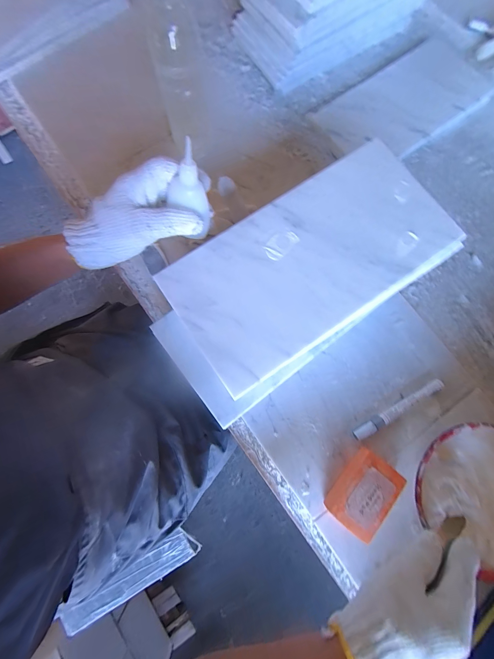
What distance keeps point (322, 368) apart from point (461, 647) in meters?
0.270

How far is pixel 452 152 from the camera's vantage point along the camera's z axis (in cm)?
47.2

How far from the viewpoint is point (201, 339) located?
0.879ft

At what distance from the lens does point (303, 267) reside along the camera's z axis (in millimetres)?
282

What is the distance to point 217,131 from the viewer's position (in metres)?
0.431

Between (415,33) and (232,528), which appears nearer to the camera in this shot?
(415,33)

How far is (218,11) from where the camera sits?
50.9cm

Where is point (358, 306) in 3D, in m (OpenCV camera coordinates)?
(0.114, -0.023, 0.274)

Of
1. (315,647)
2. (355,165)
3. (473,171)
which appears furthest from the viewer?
(473,171)

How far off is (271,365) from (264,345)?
21mm

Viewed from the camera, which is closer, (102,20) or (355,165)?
(355,165)

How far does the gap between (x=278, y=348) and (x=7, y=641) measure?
0.825 ft

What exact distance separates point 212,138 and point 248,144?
6.6 cm

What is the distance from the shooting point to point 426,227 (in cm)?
29.2

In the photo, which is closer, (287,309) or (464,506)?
(287,309)

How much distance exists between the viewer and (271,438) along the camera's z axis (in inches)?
14.82

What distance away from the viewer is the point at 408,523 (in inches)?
13.40

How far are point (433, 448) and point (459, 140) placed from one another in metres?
0.526

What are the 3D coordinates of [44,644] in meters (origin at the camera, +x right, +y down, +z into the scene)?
(-0.484, 0.755, 0.640)

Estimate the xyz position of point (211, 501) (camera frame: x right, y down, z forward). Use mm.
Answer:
(-148, 712, 1104)

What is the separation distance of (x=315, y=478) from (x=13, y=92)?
835mm

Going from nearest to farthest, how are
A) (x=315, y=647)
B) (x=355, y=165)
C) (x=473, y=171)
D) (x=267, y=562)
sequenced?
(x=315, y=647)
(x=355, y=165)
(x=473, y=171)
(x=267, y=562)

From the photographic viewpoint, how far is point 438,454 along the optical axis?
0.336 m
